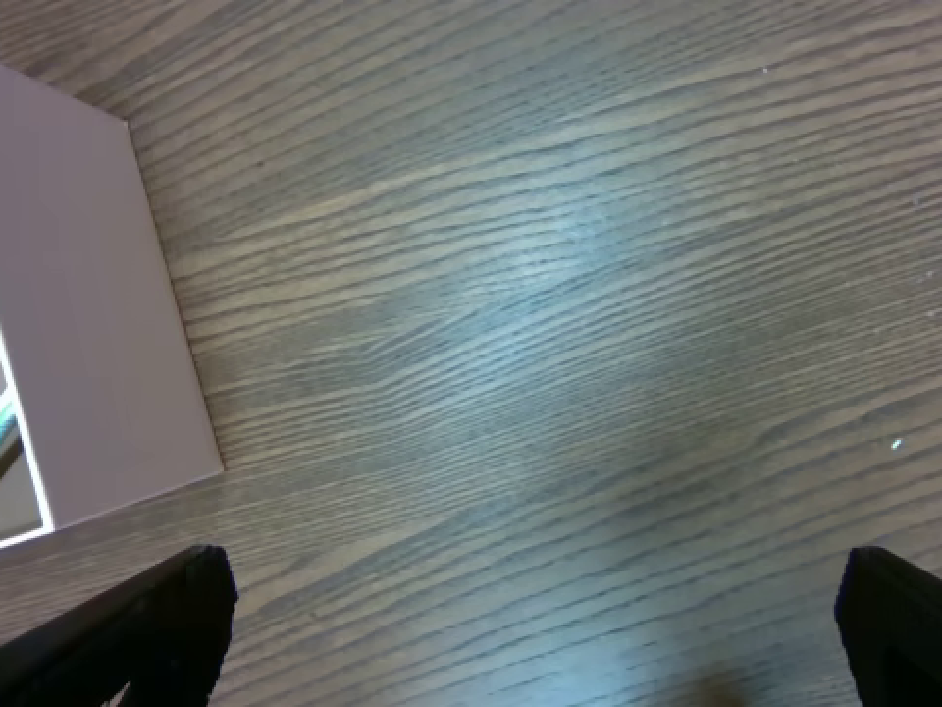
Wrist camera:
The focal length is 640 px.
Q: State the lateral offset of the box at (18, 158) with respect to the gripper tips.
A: Left: 20.0 cm
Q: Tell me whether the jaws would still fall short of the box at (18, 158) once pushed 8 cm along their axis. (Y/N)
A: Y
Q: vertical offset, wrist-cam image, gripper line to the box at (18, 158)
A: Up: 3.7 cm
